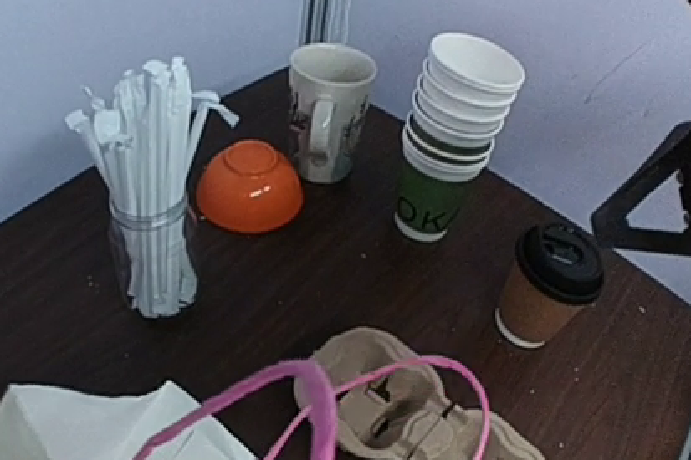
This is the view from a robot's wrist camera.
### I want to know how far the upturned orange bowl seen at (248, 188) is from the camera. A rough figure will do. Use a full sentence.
The distance between the lens and the upturned orange bowl seen at (248, 188) is 56 centimeters.

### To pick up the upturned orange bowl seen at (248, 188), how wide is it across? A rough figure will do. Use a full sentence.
The span of the upturned orange bowl seen at (248, 188) from edge to edge is 11 centimeters.

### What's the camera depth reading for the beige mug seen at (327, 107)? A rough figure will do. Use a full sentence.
The beige mug seen at (327, 107) is at a depth of 52 centimeters.

